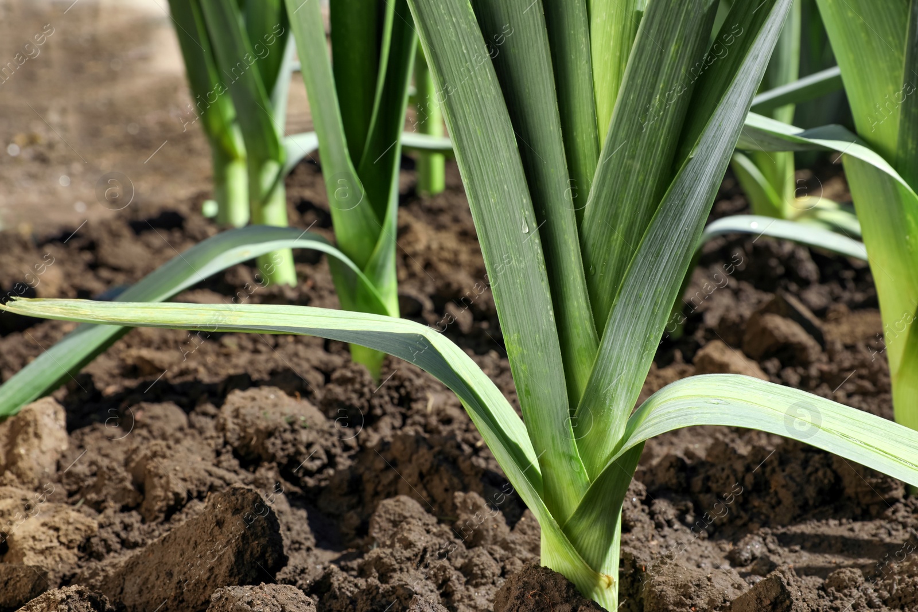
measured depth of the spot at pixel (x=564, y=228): 50 cm
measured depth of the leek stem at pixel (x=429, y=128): 105 cm
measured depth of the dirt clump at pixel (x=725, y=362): 74 cm
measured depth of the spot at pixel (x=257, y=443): 66 cm
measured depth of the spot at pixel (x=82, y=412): 73 cm
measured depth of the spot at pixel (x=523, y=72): 50 cm
